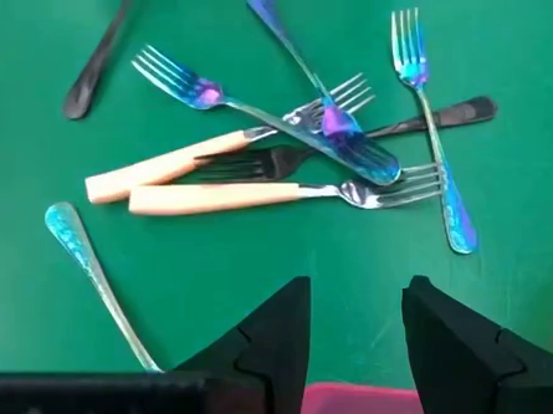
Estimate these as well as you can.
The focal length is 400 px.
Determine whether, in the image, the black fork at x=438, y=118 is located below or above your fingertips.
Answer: above
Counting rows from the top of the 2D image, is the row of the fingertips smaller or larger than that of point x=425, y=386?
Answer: smaller
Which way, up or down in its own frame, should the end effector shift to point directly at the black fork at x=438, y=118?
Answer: up
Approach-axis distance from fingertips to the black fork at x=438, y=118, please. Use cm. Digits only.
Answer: 19.4
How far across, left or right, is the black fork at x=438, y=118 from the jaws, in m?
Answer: 0.072 right
